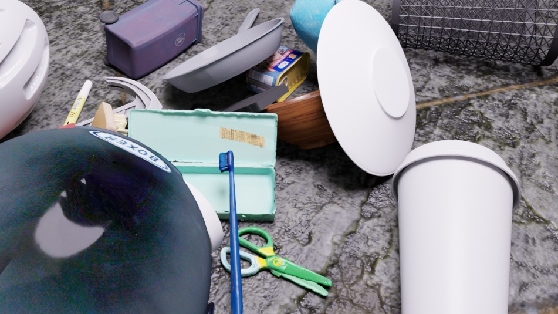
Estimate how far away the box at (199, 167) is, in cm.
65.8
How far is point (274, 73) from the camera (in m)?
0.807
